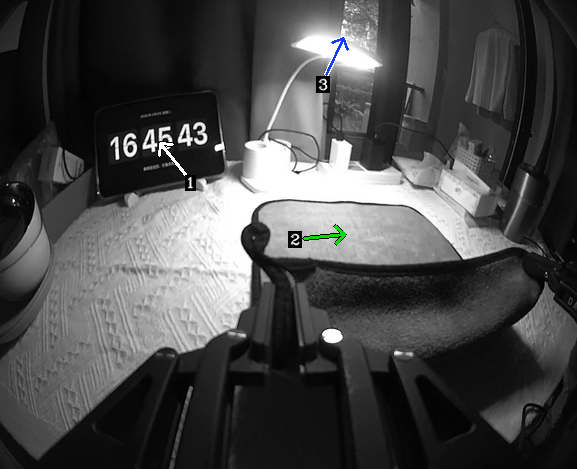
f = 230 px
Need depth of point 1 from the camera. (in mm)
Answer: 356
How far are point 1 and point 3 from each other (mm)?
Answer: 346
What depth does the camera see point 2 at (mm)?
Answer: 313
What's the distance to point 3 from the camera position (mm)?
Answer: 192
